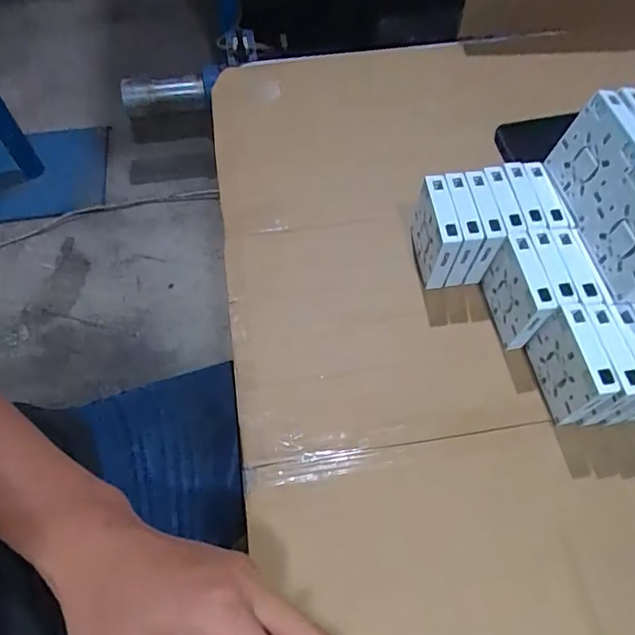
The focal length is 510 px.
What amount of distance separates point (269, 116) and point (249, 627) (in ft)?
2.270

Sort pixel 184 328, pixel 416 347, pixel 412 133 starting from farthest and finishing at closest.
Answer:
pixel 184 328 > pixel 412 133 > pixel 416 347

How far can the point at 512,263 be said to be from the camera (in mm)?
501

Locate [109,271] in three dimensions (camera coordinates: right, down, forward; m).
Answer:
(-0.590, -0.132, 1.431)

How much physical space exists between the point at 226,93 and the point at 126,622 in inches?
24.82

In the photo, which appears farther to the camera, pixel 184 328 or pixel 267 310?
pixel 184 328

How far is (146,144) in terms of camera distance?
5.143ft

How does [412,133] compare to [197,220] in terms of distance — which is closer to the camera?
[412,133]

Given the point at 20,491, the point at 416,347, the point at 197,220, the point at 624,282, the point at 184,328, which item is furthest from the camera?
the point at 197,220

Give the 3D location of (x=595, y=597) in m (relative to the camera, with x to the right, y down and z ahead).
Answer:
(0.230, 0.231, 0.417)

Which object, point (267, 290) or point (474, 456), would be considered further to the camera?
point (267, 290)

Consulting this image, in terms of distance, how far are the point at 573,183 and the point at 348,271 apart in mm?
253

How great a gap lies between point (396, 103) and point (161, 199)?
3.225 ft

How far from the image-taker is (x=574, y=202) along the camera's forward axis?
19.75 inches

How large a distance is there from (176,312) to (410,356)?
3.225 ft

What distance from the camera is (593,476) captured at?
0.463 metres

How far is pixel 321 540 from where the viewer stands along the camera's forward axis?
44.0cm

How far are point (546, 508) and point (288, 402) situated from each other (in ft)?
0.827

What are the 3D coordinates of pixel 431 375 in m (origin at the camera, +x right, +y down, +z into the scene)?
(0.116, 0.060, 0.518)

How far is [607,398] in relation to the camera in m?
0.427

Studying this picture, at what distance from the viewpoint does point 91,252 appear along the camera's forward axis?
56.75 inches

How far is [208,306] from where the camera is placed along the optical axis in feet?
4.445

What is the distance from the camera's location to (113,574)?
0.251 metres
